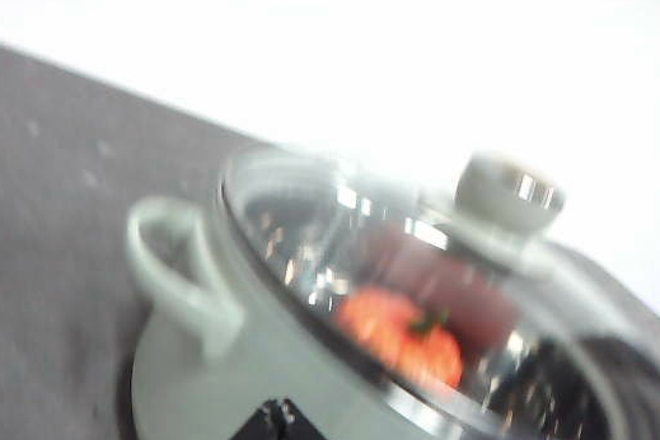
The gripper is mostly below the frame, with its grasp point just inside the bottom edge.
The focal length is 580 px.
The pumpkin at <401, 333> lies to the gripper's right.
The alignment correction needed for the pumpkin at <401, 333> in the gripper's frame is 3 inches to the right and 2 inches down.
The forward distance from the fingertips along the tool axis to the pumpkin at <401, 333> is 6 inches.
